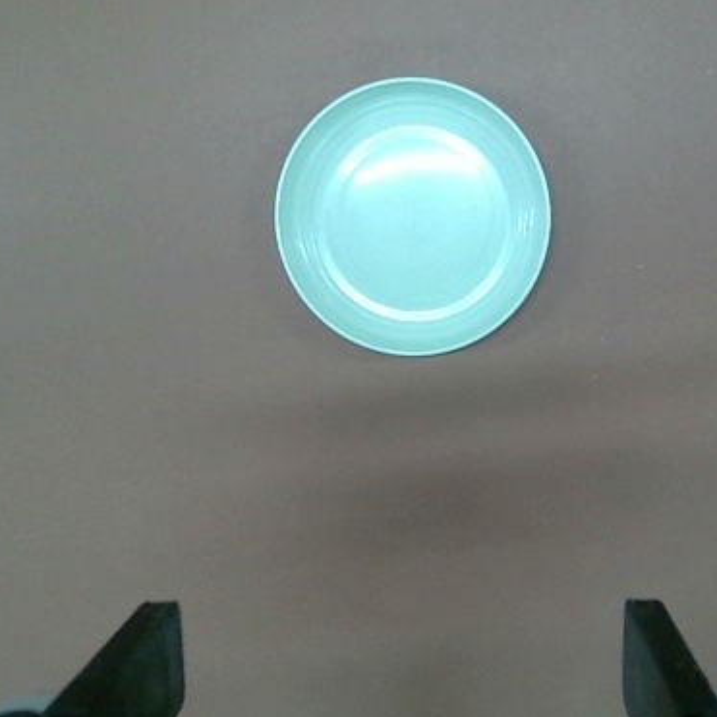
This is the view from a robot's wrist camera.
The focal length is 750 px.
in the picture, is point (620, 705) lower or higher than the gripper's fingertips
Lower.
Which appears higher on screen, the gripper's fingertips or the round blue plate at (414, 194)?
The round blue plate at (414, 194).
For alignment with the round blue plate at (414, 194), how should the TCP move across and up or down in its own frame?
1.8 cm to the left; 13.0 cm up.
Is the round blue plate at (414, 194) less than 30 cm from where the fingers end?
No.
